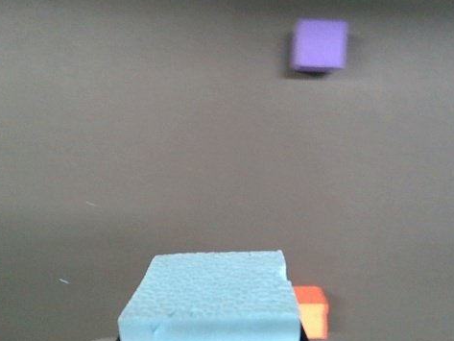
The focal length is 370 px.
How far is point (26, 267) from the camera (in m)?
0.64
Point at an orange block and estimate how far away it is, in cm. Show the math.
Location: (310, 297)
Edge pixels: (308, 286), (320, 338)
Size in pixels = sqrt((320 - 308)**2 + (338 - 286)**2) = 53 px
Actual size ~ 8.4 cm
Distance = focal length * actual size / size in pixels = 370 * 8.4 / 53 = 58.6 cm
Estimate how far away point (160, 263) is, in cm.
16.7
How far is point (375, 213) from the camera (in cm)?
61.1
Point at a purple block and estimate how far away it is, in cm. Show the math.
Location: (321, 38)
Edge pixels: (293, 45), (346, 45)
Size in pixels = 346 - 293 = 53 px
Actual size ~ 7.2 cm
Distance = focal length * actual size / size in pixels = 370 * 7.2 / 53 = 50.3 cm
